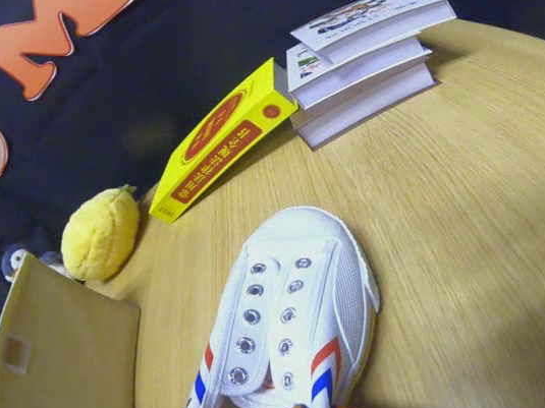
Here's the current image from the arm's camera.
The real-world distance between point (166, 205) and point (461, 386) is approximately 43 cm.
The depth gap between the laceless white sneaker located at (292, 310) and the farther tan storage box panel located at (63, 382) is 8 cm.
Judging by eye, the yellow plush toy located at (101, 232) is 48 cm from the camera.
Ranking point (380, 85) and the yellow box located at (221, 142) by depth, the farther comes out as the yellow box located at (221, 142).
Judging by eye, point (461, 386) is 11 cm from the camera.
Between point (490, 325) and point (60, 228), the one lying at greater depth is point (60, 228).
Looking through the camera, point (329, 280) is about 16 cm away.
